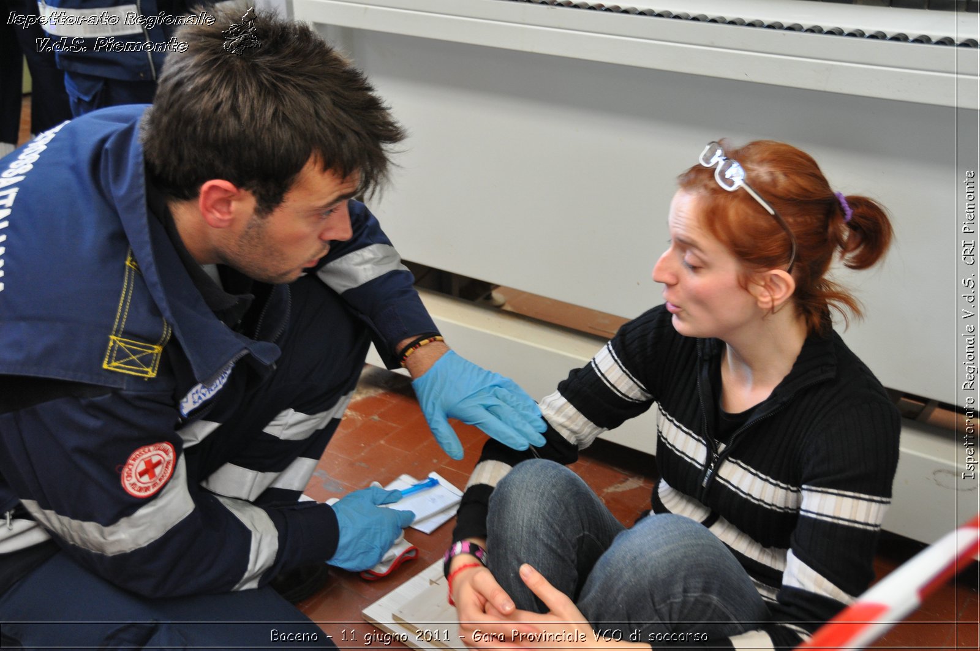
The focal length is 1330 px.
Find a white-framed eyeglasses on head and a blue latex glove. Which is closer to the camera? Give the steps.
White-framed eyeglasses on head: at (736, 181), depth ≈ 153.1 cm
Blue latex glove: at (476, 405), depth ≈ 182.5 cm
Depths: 153.1 < 182.5
Closer to the camera: white-framed eyeglasses on head
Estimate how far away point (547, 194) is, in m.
2.276
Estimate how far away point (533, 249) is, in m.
2.342
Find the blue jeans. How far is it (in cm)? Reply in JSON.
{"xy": [617, 561], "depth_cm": 153.6}
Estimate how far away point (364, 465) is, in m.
2.376
